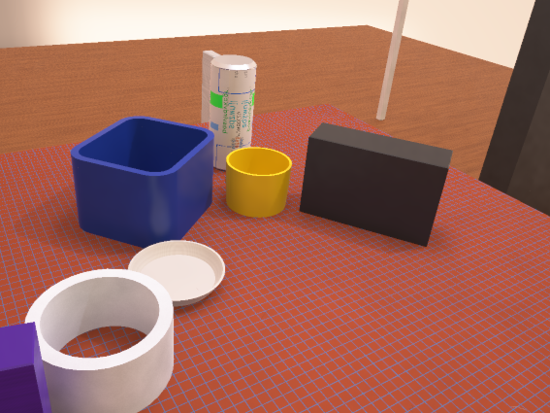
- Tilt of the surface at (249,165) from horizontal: 88°
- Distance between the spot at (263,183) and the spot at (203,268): 4.5 inches
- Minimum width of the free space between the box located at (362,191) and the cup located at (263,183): 0.6 inches
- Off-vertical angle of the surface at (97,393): 0°
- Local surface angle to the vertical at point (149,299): 0°
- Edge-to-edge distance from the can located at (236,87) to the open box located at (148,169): 2.2 inches
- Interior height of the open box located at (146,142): 2.8 inches
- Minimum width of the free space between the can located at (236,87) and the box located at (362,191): 3.7 inches
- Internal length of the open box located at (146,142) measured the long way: 4.3 inches
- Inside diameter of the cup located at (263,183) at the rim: 2.6 inches
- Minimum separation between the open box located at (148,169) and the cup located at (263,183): 0.5 inches
